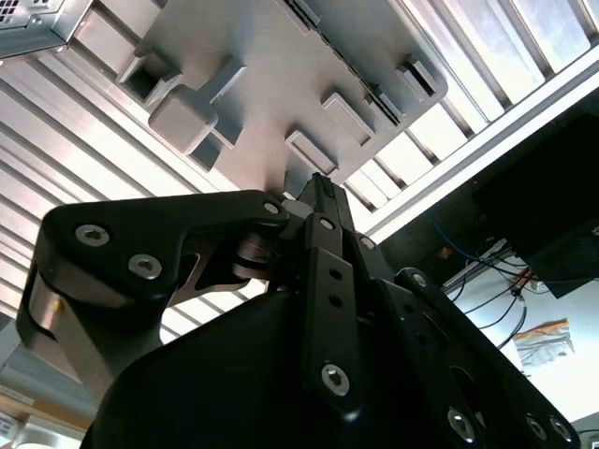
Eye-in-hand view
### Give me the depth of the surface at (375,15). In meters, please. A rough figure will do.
0.30 meters

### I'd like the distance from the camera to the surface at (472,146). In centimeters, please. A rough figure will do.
36 centimeters

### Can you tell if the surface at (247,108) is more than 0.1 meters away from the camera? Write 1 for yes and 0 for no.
1

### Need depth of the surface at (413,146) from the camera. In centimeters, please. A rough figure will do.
36 centimeters

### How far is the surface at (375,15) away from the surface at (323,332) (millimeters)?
296 millimeters

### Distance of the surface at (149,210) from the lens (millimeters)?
91 millimeters

